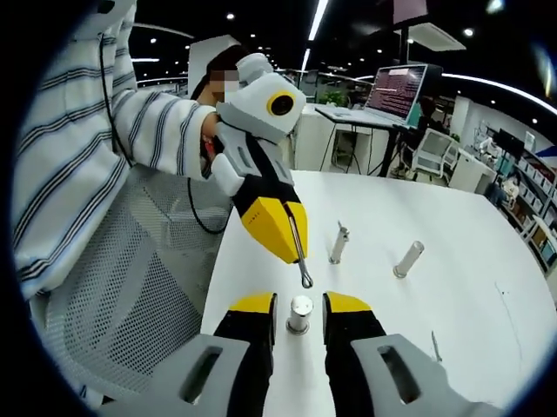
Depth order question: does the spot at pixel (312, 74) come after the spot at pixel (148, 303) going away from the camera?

Yes.

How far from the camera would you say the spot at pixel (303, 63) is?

156.5 inches.

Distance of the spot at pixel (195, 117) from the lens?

6.9 inches.

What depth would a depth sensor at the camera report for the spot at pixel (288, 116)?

6.5 inches.

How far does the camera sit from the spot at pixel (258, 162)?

6.9 inches.

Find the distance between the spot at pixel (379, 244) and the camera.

11.8 inches.

